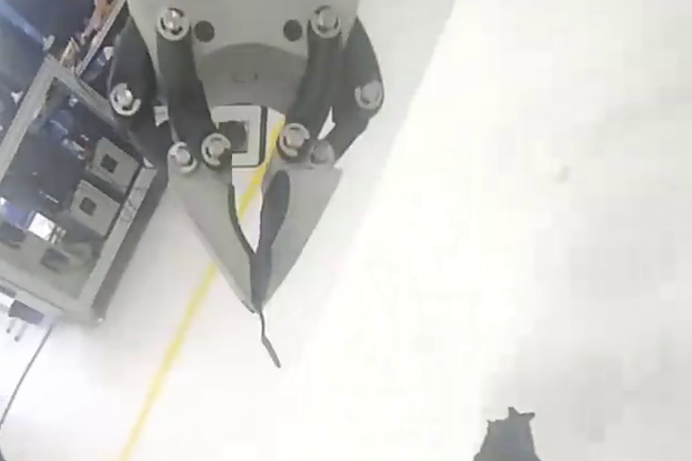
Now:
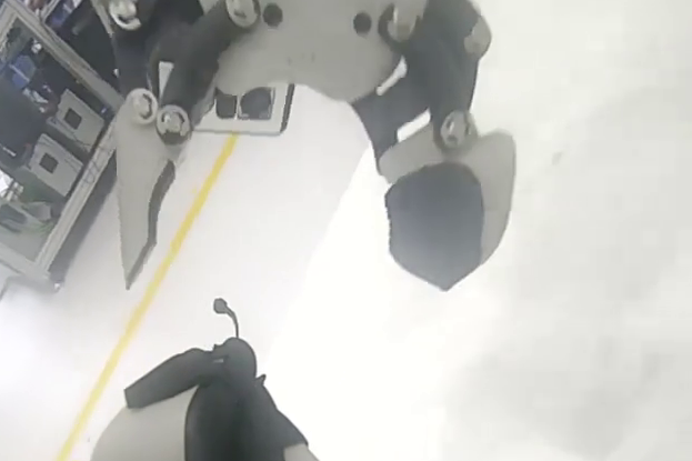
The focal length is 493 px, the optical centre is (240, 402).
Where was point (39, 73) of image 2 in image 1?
[76, 124]
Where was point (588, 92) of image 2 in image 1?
[591, 105]
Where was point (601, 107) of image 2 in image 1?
[605, 118]
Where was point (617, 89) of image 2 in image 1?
[620, 99]
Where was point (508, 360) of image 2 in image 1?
[525, 373]
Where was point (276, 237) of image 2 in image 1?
[306, 258]
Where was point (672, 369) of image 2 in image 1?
[691, 375]
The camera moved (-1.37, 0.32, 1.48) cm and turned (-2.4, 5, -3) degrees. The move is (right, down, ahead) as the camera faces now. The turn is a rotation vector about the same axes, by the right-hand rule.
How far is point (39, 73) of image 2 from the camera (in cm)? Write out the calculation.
Same point in image 1: (76, 124)
Lens distortion: small
Corrected for the turn = (76, 124) rotated by (2.4, -5, 3) degrees = (38, 76)
Shift in y = 76 - 73 = 3 px, too small to triangulate
Estimated depth ≈ 272.3 cm
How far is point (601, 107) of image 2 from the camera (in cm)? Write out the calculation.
Same point in image 1: (605, 118)
Lens distortion: small
Corrected for the turn = (605, 118) rotated by (2.4, -5, 3) degrees = (564, 126)
Shift in x = 564 - 601 = -37 px
Pixels from centre = 564 - 240 = 324 px
Depth = (focal length · move right - pixels from centre · move ahead) / shift = (493 · (-1.37) - 324 · 1.48) / (-37) = (-675.41 - 479.52) / (-37) = -1154.93 / (-37) = 31.2 cm
